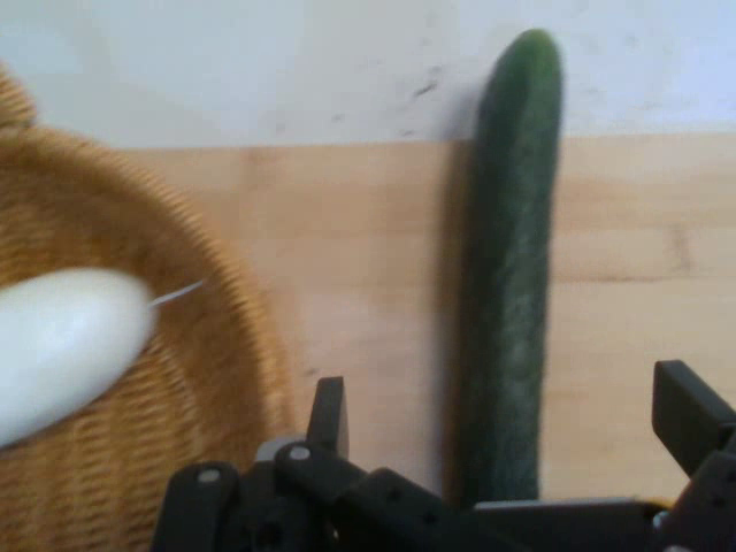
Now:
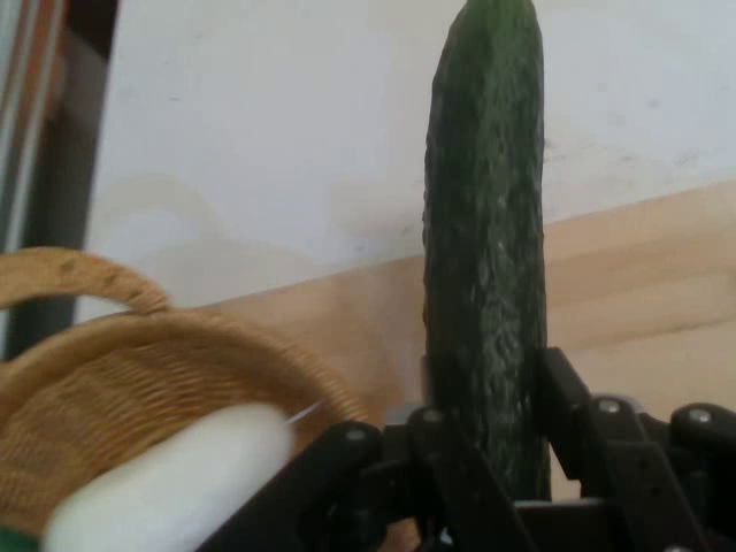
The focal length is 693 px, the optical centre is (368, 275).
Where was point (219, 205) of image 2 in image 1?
[111, 38]
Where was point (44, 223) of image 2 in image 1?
out of view
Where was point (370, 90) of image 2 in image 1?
out of view
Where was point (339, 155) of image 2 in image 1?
[271, 14]
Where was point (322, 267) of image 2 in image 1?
[227, 138]
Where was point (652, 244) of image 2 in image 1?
[600, 185]
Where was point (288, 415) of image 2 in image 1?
[155, 294]
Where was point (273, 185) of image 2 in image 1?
[183, 30]
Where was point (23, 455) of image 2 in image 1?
out of view
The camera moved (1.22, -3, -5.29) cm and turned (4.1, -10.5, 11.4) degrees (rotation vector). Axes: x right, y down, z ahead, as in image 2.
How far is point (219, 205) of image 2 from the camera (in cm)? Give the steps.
Match in image 1: (111, 38)
Lens distortion: small
Corrected for the turn = (111, 38) rotated by (-4.1, 10.5, -11.4) degrees = (217, 142)
Parallax in y = 142 − 205 = -63 px
Pixels from centre = 142 − 275 = -133 px
Depth = (focal length × move down − pixels from centre × move ahead) / parallax = (693 × (-3) − (-133) × (-5.29)) / (-63) = (-2079 − 703.57) / (-63) = -2782.57 / (-63) = 44.2 cm
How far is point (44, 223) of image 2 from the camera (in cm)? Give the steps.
Match in image 1: out of view, so can't triangulate
Depth ≈ 53.5 cm
